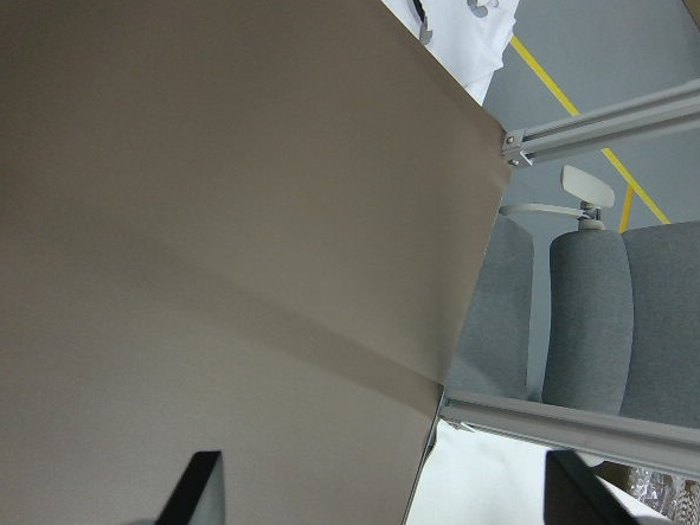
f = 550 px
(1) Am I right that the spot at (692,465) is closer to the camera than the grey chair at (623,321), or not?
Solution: Yes
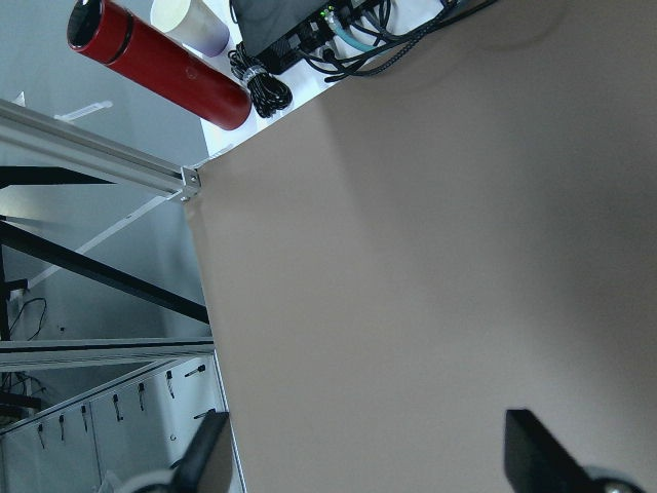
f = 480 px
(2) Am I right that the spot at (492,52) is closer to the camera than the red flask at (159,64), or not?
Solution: Yes
